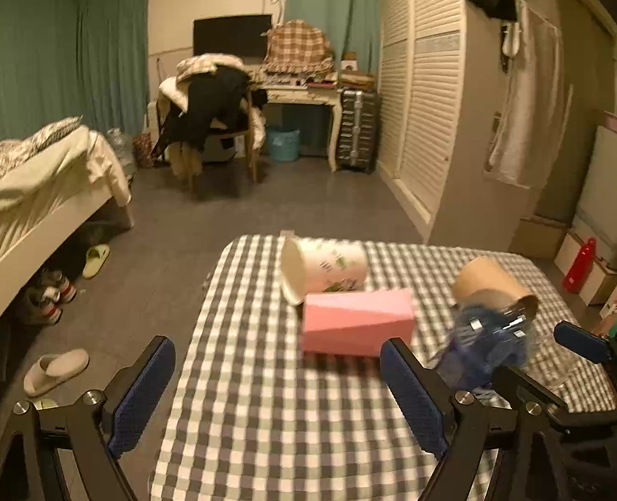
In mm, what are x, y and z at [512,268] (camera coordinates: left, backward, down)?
(-374, -407, 27)

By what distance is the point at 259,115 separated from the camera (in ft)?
5.660

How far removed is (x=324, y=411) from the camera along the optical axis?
0.661 feet

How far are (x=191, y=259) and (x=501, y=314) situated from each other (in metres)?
1.229

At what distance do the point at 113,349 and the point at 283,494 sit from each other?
89.3 centimetres

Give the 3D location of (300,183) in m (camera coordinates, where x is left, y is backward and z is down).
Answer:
(0.055, -2.040, -0.498)

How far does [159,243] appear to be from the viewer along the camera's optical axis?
50.05 inches

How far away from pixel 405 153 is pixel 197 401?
1.993m

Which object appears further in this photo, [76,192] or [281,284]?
[76,192]

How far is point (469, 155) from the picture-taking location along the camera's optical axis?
3.640 ft

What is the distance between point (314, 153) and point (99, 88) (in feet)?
8.598

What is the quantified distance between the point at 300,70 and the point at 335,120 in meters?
0.553

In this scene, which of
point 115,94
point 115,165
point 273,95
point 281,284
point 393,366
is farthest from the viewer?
point 115,94

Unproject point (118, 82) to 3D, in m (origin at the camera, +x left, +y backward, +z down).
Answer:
(2.008, -2.132, -1.908)

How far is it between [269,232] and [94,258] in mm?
922

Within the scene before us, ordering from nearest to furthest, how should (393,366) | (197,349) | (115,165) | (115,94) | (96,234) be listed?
(393,366) → (197,349) → (115,165) → (96,234) → (115,94)

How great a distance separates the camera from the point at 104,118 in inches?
91.62

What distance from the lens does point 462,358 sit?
160 millimetres

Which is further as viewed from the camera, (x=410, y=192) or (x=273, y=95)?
(x=273, y=95)

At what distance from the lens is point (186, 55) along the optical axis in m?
2.040

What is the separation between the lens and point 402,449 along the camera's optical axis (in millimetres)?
173

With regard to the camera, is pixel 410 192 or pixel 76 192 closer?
pixel 76 192

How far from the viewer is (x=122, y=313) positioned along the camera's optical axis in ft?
2.867
